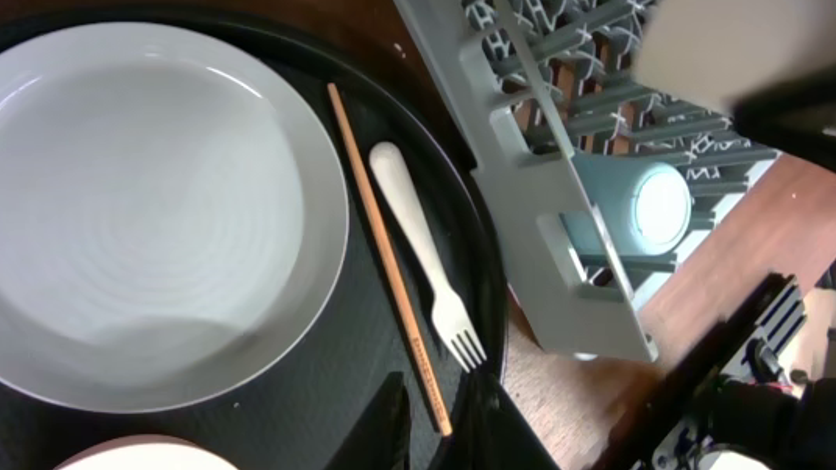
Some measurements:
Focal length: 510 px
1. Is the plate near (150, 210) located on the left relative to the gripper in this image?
Yes
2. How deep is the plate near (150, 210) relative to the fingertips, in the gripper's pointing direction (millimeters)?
That'd be 162mm.
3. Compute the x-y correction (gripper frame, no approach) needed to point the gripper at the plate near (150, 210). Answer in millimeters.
It's 150mm left and 38mm down in the gripper's frame.
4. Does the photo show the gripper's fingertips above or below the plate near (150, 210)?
In the photo, the gripper's fingertips are below the plate near (150, 210).
